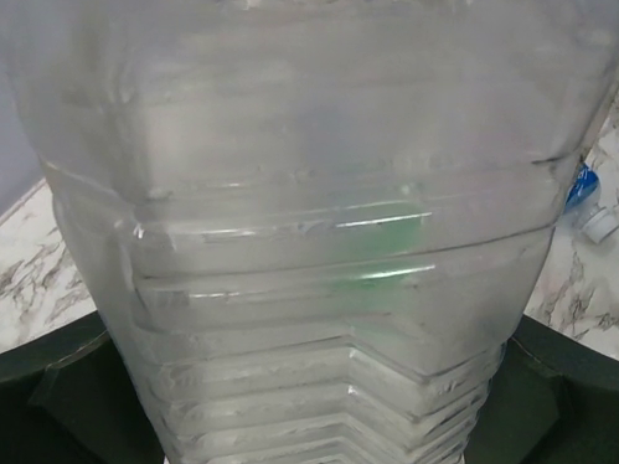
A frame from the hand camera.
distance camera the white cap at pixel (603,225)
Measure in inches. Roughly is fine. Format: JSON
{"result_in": 18}
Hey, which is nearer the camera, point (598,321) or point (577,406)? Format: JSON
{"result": "point (577,406)"}
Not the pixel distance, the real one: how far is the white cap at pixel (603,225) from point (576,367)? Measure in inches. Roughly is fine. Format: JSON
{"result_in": 18}
